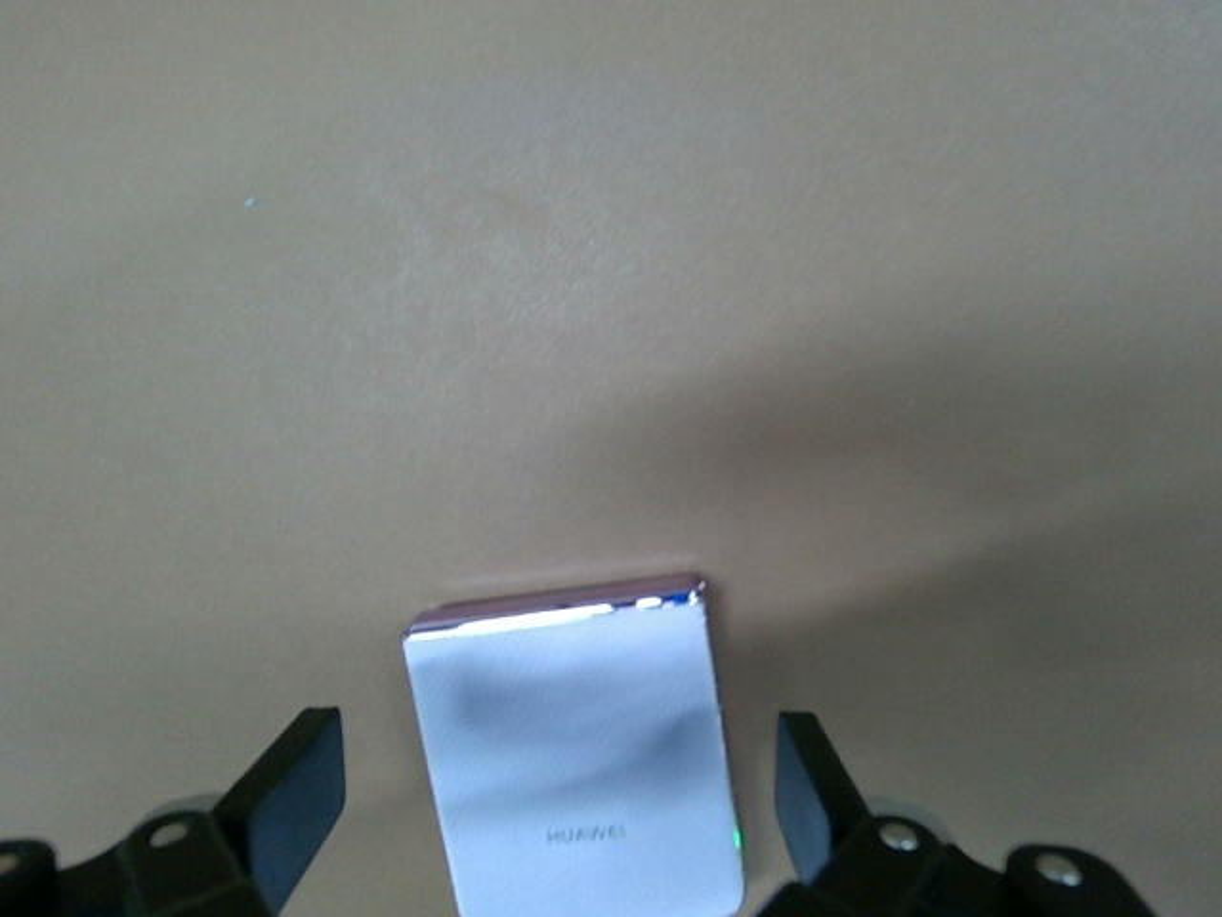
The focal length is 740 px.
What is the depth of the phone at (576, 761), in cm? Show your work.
Actual size ~ 7.4 cm
Endpoints: (432, 782), (725, 740)
Size in the image = sqrt((725 - 432)**2 + (782 - 740)**2) = 296 px
Depth = focal length * actual size / size in the image = 740 * 7.4 / 296 = 18.5 cm
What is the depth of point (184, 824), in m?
0.108
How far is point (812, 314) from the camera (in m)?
0.174
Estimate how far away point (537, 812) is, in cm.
18.4
